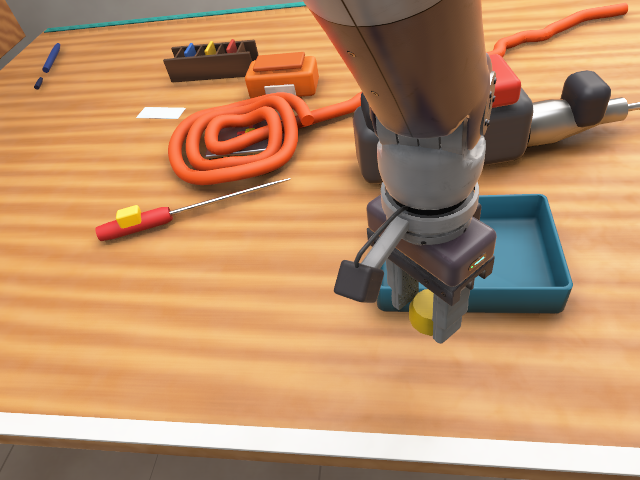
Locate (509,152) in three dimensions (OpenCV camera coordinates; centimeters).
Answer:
(28.8, -13.3, 74.2)

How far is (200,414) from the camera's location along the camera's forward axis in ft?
1.813

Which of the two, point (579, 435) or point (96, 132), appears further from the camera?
point (96, 132)

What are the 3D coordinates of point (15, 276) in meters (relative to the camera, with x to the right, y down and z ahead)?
(-0.469, 0.056, 0.752)

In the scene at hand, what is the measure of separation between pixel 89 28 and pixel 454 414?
1.470m

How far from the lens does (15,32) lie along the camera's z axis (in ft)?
4.658

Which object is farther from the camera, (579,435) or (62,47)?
(62,47)

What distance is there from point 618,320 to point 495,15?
2.732ft

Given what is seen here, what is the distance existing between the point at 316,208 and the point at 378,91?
0.537m

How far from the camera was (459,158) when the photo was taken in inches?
11.60

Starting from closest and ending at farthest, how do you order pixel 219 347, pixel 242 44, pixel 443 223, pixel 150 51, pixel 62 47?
pixel 443 223 → pixel 219 347 → pixel 242 44 → pixel 150 51 → pixel 62 47

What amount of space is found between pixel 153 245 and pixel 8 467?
3.507ft

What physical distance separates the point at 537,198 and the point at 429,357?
0.264m

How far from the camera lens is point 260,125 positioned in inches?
36.66

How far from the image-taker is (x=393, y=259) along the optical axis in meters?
0.407

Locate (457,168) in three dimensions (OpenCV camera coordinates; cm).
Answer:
(8.4, -4.4, 30.0)

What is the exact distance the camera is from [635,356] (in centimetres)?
52.8

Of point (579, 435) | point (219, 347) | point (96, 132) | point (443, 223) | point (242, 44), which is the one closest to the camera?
point (443, 223)

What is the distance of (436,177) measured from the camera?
0.302 m

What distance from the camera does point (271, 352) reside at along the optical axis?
1.952ft

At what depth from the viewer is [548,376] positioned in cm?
52.6

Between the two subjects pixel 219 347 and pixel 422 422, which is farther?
pixel 219 347

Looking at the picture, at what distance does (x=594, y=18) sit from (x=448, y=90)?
104.4cm
